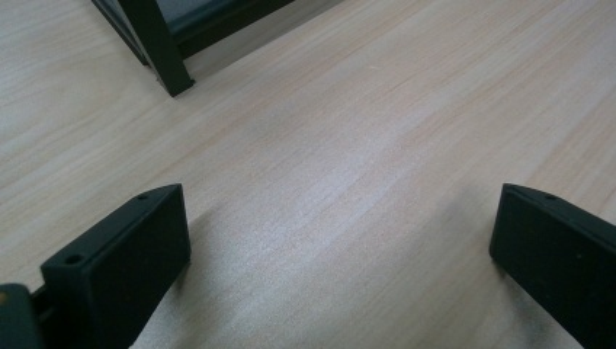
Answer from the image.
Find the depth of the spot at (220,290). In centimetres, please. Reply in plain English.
The range from the camera to the spot at (220,290) is 10.8cm.
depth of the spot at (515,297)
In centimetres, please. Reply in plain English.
From the lens, the spot at (515,297) is about 8.8cm away.
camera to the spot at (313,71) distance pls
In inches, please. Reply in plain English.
From where the picture was taken, the spot at (313,71) is about 6.3in away.
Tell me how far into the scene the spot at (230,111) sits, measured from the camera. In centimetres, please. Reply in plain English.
From the lens, the spot at (230,111) is about 14.2cm away.
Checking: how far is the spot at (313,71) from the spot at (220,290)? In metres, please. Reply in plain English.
The straight-line distance between the spot at (313,71) and the spot at (220,290) is 0.110m.
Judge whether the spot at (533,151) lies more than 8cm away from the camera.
Yep.
